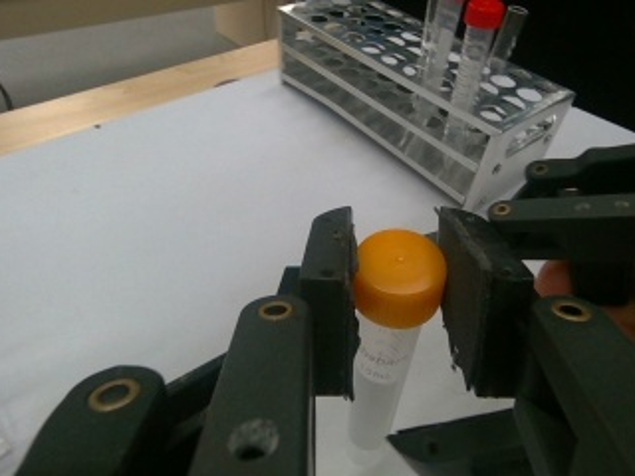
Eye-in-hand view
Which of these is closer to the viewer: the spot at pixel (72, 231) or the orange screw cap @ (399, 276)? The orange screw cap @ (399, 276), I think.
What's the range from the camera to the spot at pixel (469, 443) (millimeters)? 106 millimeters from the camera.
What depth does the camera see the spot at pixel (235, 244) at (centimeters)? That's 28.5 centimeters.
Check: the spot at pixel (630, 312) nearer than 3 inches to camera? no
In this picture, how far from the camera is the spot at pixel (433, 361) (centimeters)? The camera is 23.0 centimeters from the spot at pixel (433, 361).
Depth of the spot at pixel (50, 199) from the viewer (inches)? That's 12.0 inches.
